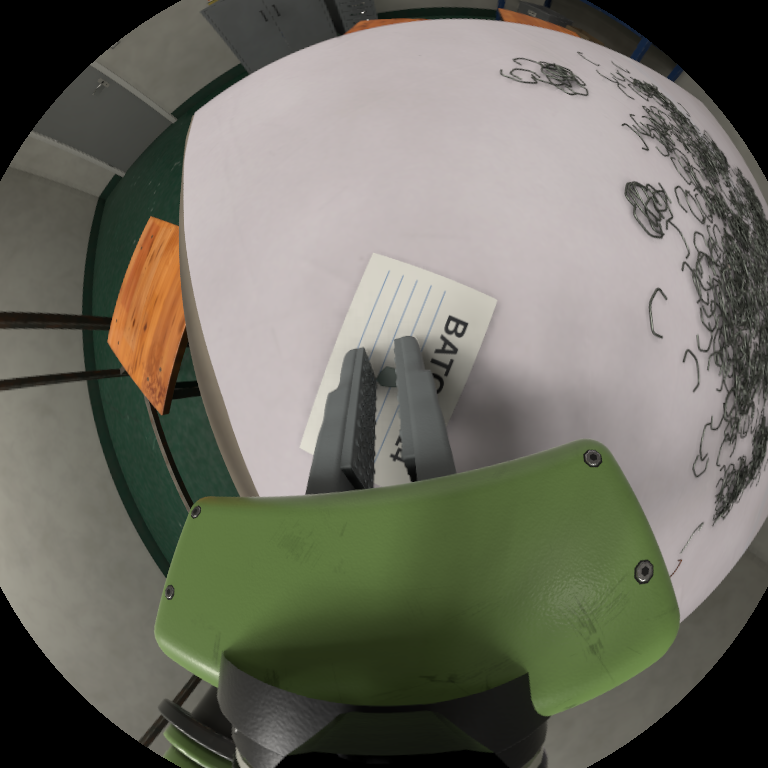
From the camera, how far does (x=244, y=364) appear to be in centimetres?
15.9

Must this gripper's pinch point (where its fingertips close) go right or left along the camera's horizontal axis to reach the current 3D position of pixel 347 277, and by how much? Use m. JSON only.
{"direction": "left", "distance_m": 0.022}

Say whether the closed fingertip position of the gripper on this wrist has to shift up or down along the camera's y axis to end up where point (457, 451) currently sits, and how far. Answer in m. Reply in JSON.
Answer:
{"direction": "down", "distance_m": 0.061}

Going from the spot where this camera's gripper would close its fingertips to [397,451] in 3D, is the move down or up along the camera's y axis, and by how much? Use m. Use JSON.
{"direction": "down", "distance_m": 0.060}

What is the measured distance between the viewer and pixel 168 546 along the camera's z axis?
127.4 centimetres

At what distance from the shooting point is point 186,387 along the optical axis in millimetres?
404

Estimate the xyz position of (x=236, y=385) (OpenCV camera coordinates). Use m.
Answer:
(-0.102, 0.001, 0.162)

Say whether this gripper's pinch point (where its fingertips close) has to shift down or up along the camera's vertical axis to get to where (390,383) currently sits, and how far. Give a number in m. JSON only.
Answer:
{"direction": "down", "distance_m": 0.021}

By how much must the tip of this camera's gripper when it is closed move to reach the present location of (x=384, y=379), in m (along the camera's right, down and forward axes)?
(0.000, 0.019, -0.008)

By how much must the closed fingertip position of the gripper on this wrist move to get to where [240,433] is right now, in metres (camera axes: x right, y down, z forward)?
(-0.103, 0.057, 0.020)

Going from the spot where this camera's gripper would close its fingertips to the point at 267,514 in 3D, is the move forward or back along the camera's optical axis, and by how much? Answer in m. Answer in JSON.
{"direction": "back", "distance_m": 0.096}

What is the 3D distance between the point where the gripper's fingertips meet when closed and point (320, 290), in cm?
5.2

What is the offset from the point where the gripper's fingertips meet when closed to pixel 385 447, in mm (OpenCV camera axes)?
(1, 58, 3)

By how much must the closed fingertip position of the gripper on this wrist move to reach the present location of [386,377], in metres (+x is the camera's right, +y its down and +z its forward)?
(0.001, 0.018, -0.008)

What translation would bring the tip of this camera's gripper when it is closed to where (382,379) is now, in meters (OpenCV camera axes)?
(-0.001, 0.019, -0.008)

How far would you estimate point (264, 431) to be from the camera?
0.530 ft

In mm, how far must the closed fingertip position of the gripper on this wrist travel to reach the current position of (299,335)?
53
